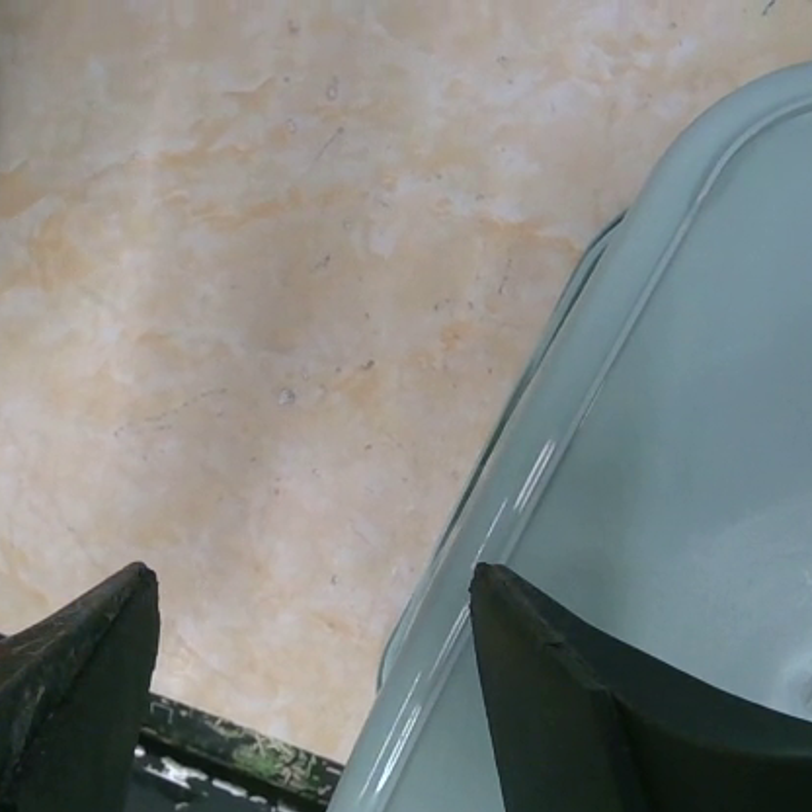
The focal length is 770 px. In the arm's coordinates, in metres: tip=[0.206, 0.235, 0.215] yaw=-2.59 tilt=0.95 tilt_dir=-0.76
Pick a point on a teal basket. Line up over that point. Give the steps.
Teal basket: pixel (729, 447)
Where the gripper would land: (478, 536)
Gap right in the picture ≈ 0.076 m
Gap up in the picture ≈ 0.026 m
Picture right, in the arm's axes = (cos(yaw), sin(yaw)) = (cos(-2.59), sin(-2.59)) = (-0.852, -0.524)
Picture up, in the arm's axes = (-sin(yaw), cos(yaw)) = (0.524, -0.852)
Move = gap right × picture right + gap up × picture up = 0.076 × (-0.852, -0.524) + 0.026 × (0.524, -0.852) = (-0.051, -0.062) m
Target = tip + move = (0.206, 0.235) + (-0.051, -0.062) = (0.155, 0.173) m
Length of the move = √((-0.051)² + (-0.062)²) = 0.080 m
Lined up to begin with (within 0.02 m)? 0.080 ≥ 0.02, so no
